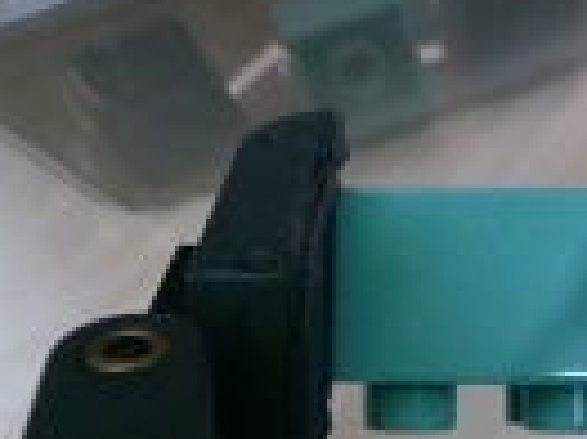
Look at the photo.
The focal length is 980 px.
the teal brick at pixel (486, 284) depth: 3.7 inches
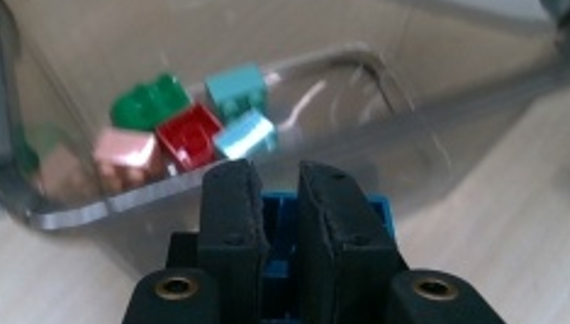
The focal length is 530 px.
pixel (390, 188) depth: 9.8 inches
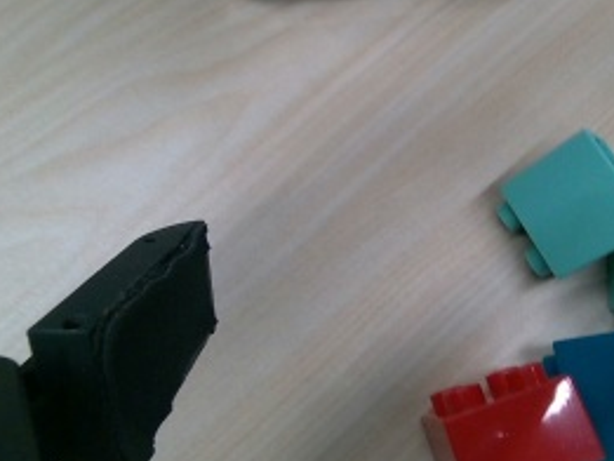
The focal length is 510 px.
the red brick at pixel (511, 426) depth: 4.2 inches
